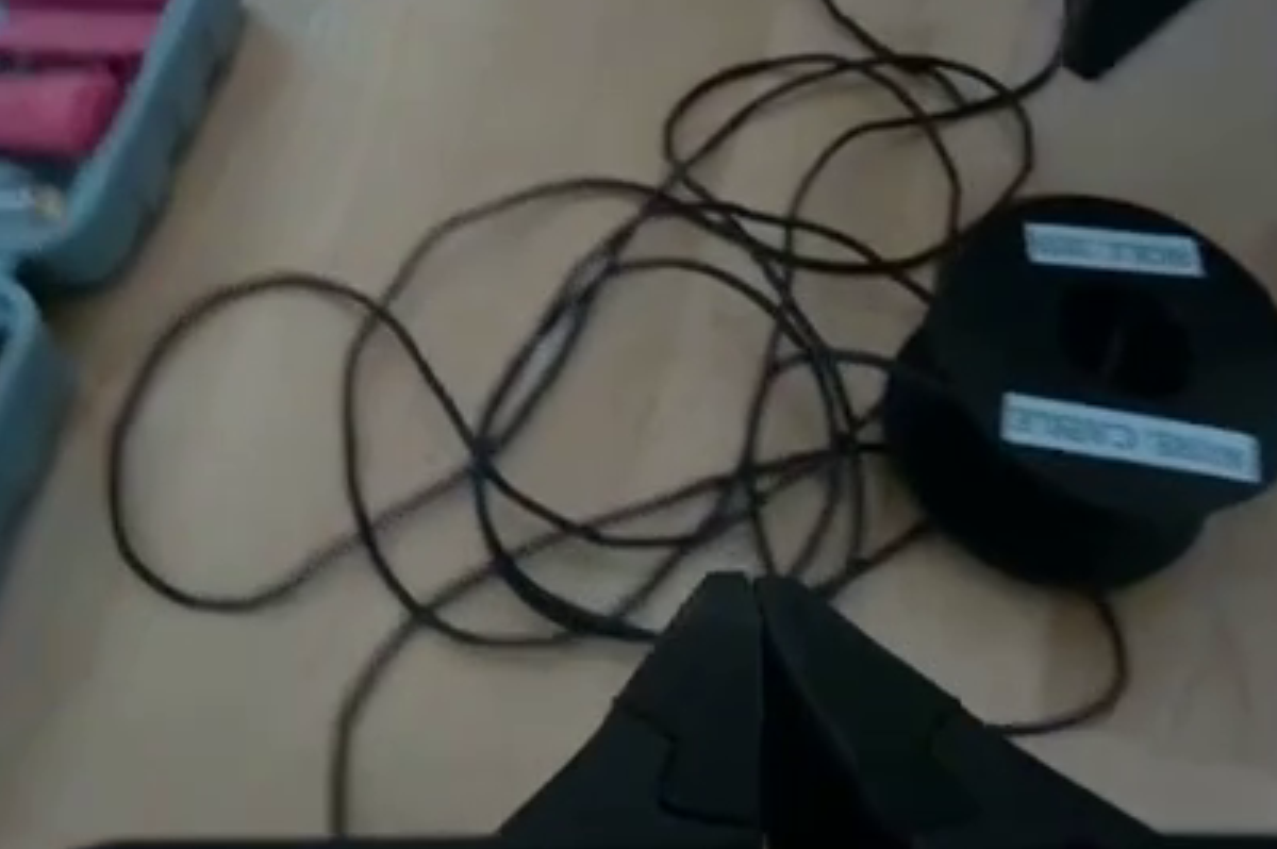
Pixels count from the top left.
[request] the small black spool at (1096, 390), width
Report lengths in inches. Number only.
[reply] 2.4
